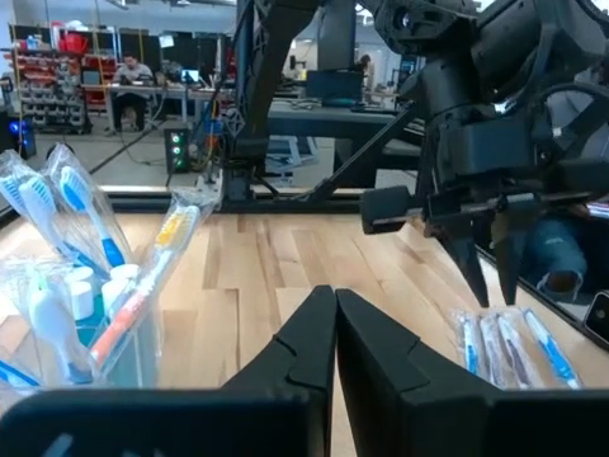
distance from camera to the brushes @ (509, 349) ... 0.397 meters
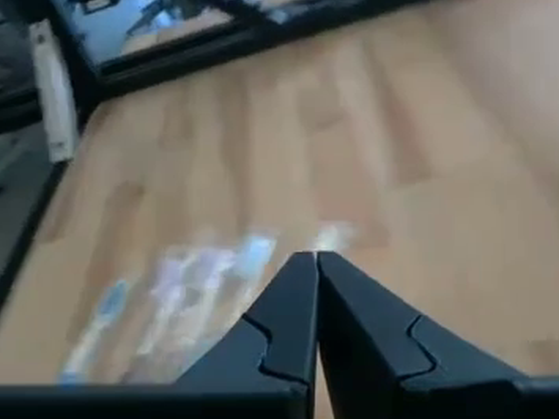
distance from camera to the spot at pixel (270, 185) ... 0.378 meters
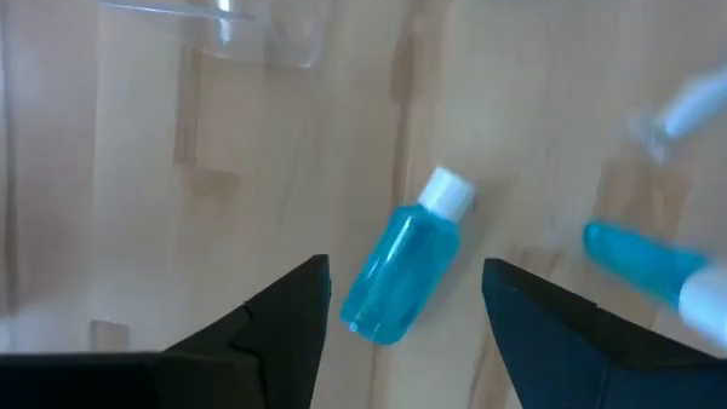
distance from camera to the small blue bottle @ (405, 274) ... 0.173 meters
